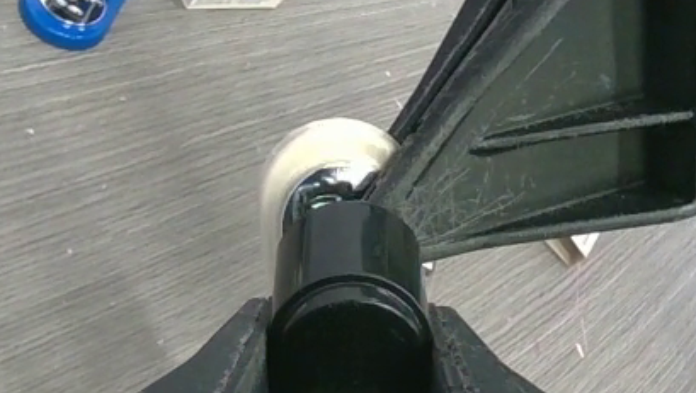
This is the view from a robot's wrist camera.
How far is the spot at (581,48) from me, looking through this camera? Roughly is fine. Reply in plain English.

It's 16 cm away.

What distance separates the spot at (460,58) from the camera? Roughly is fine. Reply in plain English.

That's 17 cm.

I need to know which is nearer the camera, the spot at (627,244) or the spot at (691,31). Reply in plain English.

The spot at (691,31) is the nearer one.

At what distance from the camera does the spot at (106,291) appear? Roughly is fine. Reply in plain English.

It's 28 cm away.

